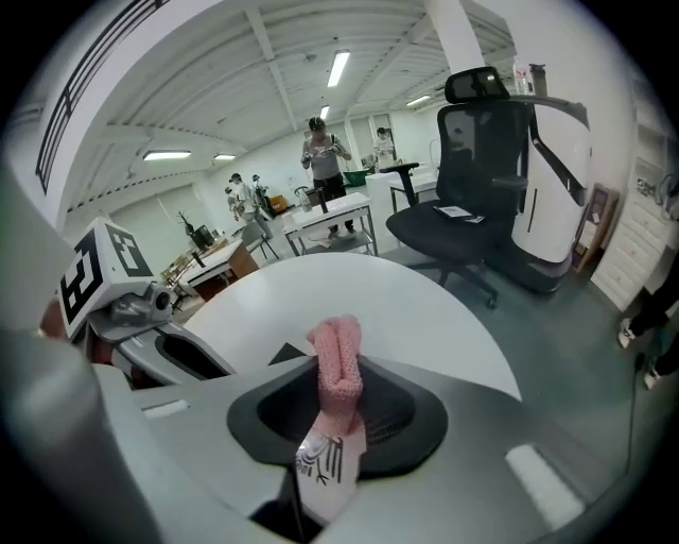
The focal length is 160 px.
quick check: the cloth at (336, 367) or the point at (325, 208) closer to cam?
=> cloth at (336, 367)
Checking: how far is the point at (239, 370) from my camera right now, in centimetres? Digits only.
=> 14.8
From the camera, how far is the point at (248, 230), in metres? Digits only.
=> 2.136
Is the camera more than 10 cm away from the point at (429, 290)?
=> yes
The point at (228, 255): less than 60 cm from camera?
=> no
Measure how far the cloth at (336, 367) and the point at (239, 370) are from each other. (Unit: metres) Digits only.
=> 0.134
